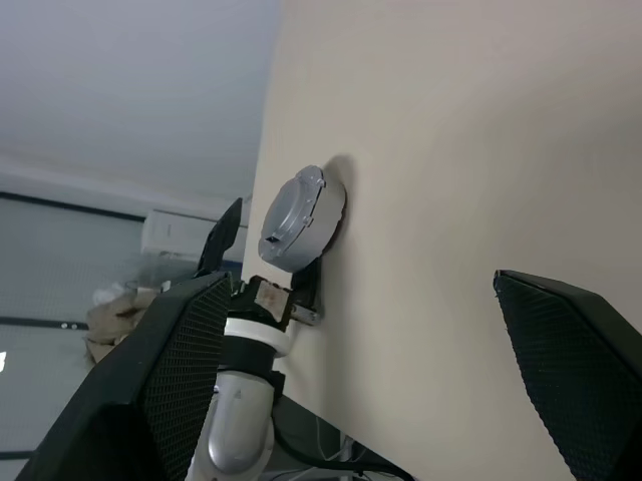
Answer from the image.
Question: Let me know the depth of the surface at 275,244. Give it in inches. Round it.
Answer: In this image, the depth of the surface at 275,244 is roughly 13 inches.

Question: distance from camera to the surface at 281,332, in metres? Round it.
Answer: The surface at 281,332 has a depth from the camera of 0.29 metres.

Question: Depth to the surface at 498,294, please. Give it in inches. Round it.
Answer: Seen from the camera, the surface at 498,294 lies at a depth of 4 inches.

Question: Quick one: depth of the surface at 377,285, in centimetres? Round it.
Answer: Along the camera's viewing axis, the surface at 377,285 is 26 centimetres out.

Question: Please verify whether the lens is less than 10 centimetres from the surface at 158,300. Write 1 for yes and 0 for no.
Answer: 1

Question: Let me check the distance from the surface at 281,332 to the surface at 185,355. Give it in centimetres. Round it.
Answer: In the real scene, the surface at 281,332 and the surface at 185,355 are separated by 23 centimetres, point to point.

